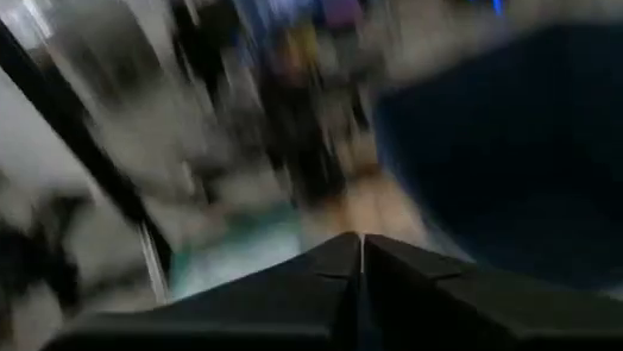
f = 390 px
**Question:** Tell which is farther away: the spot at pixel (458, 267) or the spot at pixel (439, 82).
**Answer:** spot at pixel (439, 82)

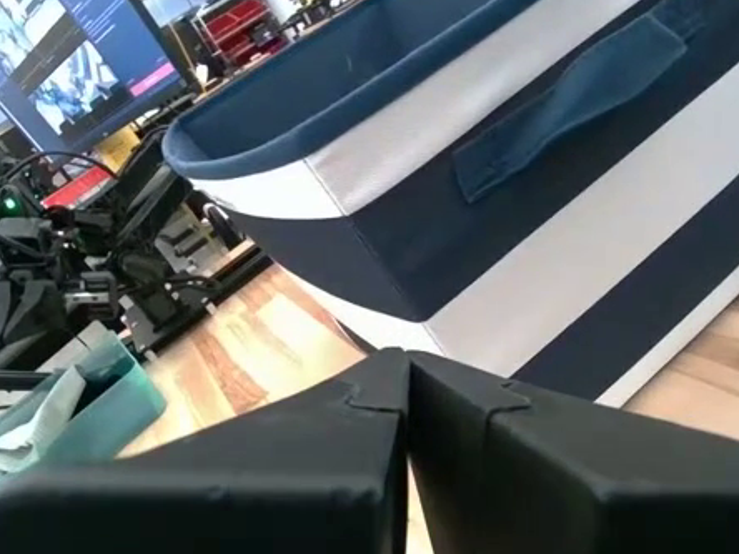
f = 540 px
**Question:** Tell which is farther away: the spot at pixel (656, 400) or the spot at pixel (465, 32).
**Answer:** spot at pixel (656, 400)

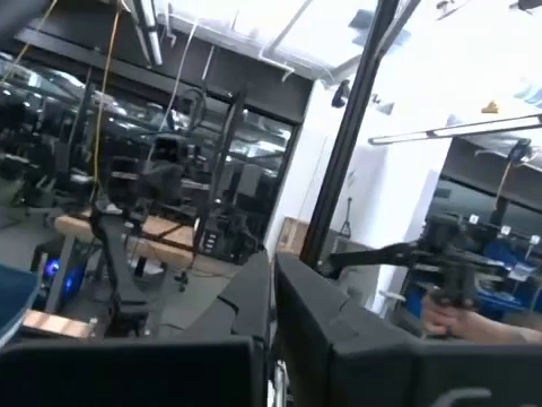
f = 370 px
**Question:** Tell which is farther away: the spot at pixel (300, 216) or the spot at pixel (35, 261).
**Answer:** spot at pixel (300, 216)

